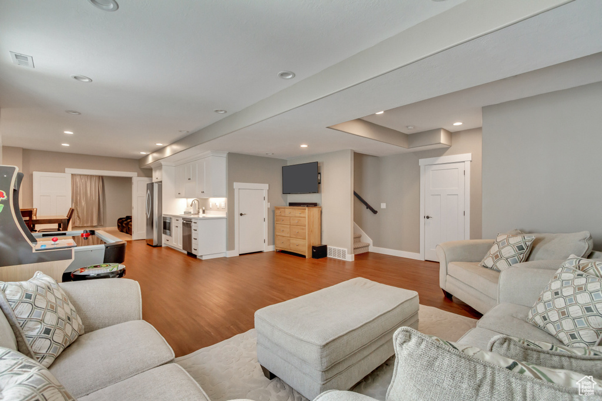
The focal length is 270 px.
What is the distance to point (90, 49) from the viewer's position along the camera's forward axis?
231 centimetres

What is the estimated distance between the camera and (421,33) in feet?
6.60

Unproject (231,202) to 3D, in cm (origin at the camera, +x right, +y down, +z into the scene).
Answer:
(-152, 4, 606)

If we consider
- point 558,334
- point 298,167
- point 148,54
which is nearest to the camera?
point 558,334

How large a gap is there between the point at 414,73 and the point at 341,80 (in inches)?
25.0

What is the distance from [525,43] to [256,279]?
3902mm

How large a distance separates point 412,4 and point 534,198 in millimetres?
2628

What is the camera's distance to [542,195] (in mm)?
3051

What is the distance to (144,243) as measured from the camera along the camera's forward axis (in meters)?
7.84

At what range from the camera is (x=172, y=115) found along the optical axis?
4.09 m

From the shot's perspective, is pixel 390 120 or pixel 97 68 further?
pixel 390 120

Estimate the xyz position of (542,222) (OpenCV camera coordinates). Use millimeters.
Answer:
(2680, 242, 3049)

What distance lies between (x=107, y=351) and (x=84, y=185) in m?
10.6

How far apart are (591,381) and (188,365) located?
7.25 ft

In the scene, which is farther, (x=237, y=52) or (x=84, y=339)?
(x=237, y=52)

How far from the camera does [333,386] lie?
152cm

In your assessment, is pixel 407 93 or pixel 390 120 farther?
pixel 390 120

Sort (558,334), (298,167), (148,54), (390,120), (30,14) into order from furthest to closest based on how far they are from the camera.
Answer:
(298,167)
(390,120)
(148,54)
(30,14)
(558,334)

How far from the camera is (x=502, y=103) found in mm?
3410

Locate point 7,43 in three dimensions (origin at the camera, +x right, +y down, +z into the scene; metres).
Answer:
(-2.36, -1.26, 2.21)

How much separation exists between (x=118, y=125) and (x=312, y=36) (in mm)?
4003

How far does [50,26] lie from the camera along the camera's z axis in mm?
2008

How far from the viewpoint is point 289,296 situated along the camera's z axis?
3385 mm
